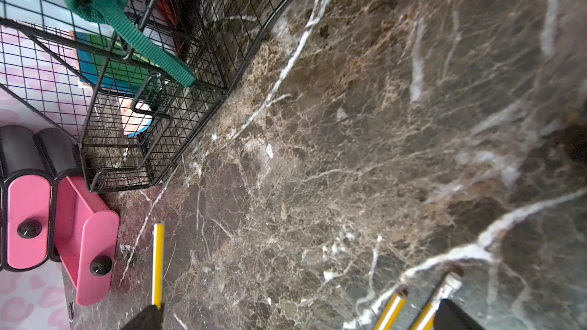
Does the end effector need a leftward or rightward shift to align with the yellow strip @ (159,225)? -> Left.
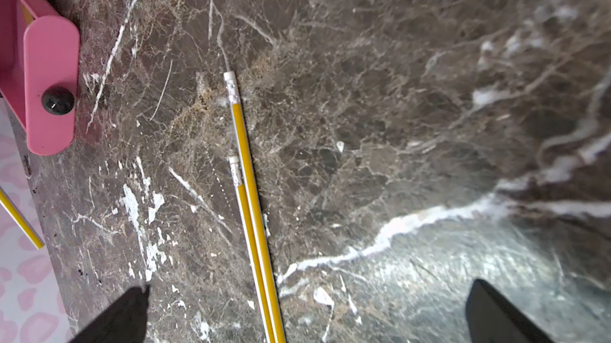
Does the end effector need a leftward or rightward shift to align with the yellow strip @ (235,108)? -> Left.
